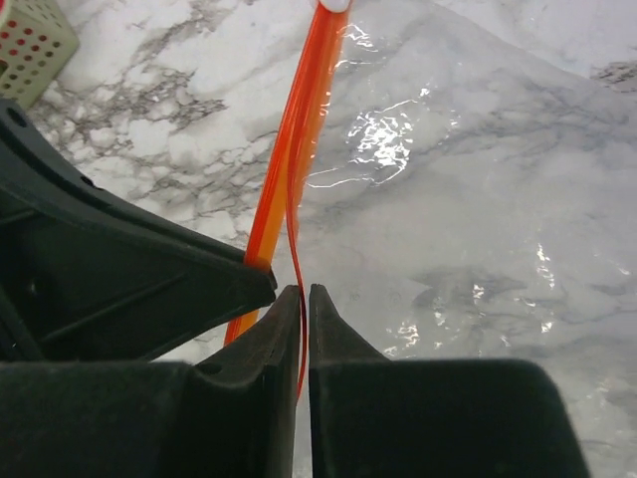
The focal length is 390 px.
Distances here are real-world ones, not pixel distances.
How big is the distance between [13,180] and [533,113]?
0.312m

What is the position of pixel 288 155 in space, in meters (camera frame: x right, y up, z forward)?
(-0.013, 0.032, 0.149)

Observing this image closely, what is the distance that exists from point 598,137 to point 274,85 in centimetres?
26.6

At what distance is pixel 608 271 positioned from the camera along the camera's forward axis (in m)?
0.269

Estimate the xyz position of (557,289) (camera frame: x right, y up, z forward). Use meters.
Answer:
(0.171, -0.035, 0.280)

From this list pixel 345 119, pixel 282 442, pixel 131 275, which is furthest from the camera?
pixel 345 119

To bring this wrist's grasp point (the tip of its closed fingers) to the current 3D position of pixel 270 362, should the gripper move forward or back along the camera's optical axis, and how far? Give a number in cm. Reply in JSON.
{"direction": "back", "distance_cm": 7.4}

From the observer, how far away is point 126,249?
136 mm

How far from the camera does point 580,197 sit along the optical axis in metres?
0.276

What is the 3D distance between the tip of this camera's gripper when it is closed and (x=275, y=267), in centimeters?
21.4

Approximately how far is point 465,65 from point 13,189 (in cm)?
30.5

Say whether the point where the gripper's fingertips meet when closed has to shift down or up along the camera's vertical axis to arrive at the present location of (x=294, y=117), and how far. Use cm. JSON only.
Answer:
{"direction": "up", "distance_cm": 6.6}

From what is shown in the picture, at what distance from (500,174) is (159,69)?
1.162 feet

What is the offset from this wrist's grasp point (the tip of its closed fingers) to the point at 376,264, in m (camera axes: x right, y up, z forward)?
(0.052, 0.000, 0.178)

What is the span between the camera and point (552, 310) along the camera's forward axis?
28.1 cm

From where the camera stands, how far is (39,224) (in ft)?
0.414

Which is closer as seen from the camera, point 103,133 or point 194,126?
point 194,126

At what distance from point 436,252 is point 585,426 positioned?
0.523 ft

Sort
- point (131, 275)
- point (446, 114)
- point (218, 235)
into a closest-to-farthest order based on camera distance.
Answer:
1. point (131, 275)
2. point (446, 114)
3. point (218, 235)

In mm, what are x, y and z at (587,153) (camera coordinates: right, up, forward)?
(189, 62, 274)

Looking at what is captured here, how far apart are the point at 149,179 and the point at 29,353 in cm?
31.9

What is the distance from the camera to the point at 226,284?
14.9 centimetres

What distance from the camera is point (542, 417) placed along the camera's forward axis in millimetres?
31

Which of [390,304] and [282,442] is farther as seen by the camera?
[390,304]

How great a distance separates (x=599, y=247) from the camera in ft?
0.890

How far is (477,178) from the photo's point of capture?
0.984 ft
